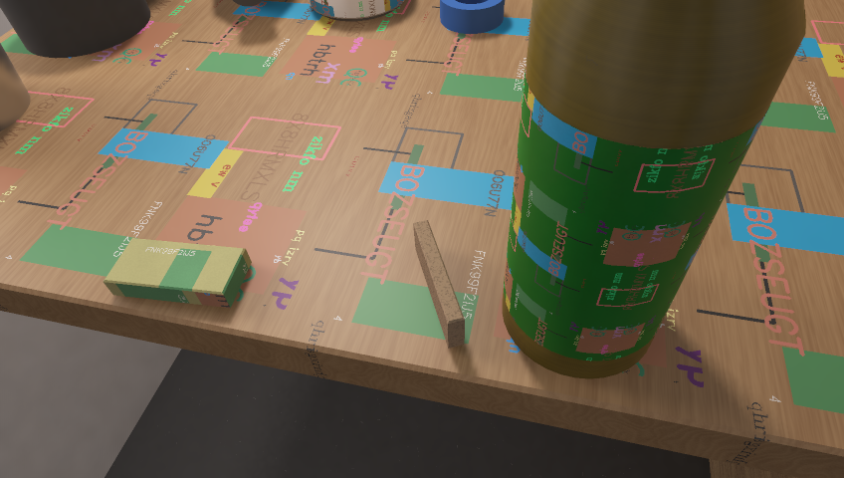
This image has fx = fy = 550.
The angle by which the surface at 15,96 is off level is 85 deg.
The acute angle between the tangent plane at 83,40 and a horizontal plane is 90 deg.
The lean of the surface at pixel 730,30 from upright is 27 deg.
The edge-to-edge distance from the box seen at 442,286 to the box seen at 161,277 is 8.3 centimeters.
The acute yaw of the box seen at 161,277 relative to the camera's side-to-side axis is 9 deg.
